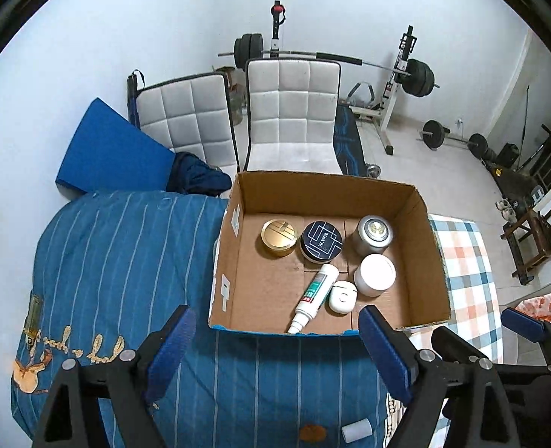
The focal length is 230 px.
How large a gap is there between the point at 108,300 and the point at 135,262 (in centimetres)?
9.2

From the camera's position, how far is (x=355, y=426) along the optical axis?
0.747 ft

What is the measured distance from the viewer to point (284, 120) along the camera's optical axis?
3.077 ft

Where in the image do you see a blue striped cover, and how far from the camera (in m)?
[123,270], 0.360 m

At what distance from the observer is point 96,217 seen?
40.3 centimetres

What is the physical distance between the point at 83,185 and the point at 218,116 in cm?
51.6

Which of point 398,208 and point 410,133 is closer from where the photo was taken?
point 398,208

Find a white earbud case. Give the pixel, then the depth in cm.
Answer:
[343, 297], 34.5 cm

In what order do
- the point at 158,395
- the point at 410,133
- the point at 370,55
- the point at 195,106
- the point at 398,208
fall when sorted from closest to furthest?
the point at 158,395, the point at 398,208, the point at 195,106, the point at 370,55, the point at 410,133

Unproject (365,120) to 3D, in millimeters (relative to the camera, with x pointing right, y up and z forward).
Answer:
(815, 954, 1882)

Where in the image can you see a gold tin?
(279, 236)

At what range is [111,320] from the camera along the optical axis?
0.310 m

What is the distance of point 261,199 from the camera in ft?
1.365

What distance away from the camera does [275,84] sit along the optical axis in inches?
31.84

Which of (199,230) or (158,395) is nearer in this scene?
(158,395)

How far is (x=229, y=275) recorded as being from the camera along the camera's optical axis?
331 mm

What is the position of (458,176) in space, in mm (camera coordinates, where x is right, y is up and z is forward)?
(1649, 467, 1617)

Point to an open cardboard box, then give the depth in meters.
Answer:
(237,251), 0.379 meters

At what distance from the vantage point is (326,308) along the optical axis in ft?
1.146

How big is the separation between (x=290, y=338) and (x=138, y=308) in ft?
0.843

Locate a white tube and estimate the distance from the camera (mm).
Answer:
(314, 297), 340 mm

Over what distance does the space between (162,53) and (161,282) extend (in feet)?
3.390

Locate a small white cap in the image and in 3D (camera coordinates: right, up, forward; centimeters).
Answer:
(356, 431), at (11.7, -29.2, 21.9)
